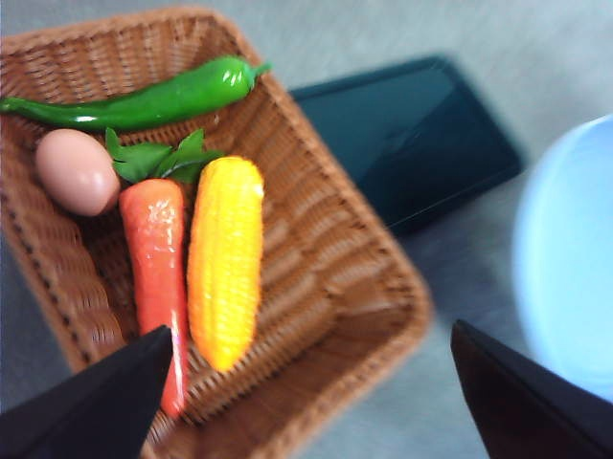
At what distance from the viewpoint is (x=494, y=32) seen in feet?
1.805

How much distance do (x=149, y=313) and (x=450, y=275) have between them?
24.6 cm

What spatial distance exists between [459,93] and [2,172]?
419mm

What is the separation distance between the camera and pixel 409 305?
28.8 centimetres

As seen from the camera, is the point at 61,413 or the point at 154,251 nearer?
the point at 61,413

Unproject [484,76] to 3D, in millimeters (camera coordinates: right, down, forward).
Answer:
(196, -178, 504)

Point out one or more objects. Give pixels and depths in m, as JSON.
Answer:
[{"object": "carrot", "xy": [155, 272], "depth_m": 0.261}, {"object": "green pepper", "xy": [157, 98], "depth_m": 0.309}, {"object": "basket", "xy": [317, 257], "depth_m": 0.325}, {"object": "egg", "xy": [76, 170], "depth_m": 0.264}]

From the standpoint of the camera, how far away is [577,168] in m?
0.319

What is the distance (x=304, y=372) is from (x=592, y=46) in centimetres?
62.4

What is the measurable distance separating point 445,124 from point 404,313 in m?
0.240

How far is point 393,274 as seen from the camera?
292 millimetres

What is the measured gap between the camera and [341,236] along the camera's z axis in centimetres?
31.0

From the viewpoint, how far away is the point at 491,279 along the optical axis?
387 millimetres

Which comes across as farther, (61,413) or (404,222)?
(404,222)

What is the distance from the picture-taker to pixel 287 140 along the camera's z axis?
0.320 m

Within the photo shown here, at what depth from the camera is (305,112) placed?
1.307 ft

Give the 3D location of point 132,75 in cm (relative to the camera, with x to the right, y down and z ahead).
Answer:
(-13.8, -11.8, 33.3)

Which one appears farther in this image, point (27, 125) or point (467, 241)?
point (467, 241)
